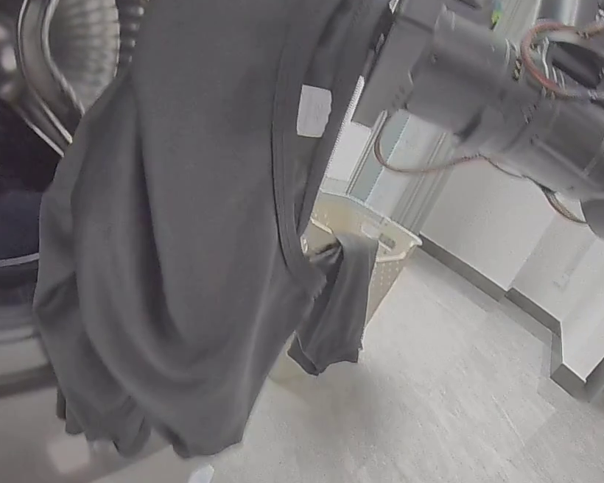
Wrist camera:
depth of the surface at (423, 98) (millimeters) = 177
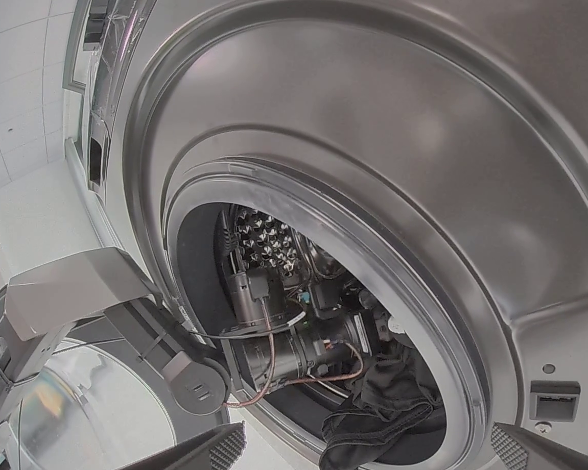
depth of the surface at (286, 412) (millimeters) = 299
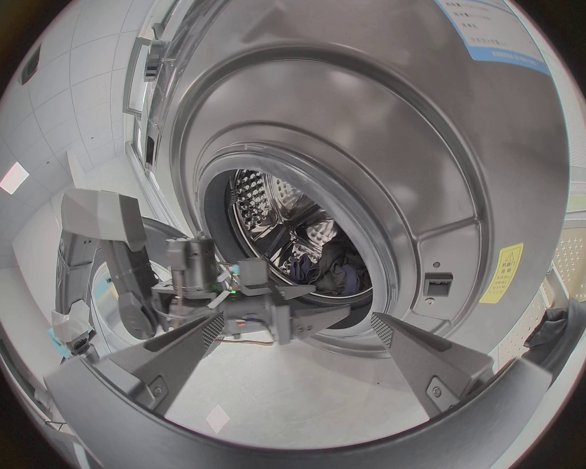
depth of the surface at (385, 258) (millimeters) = 107
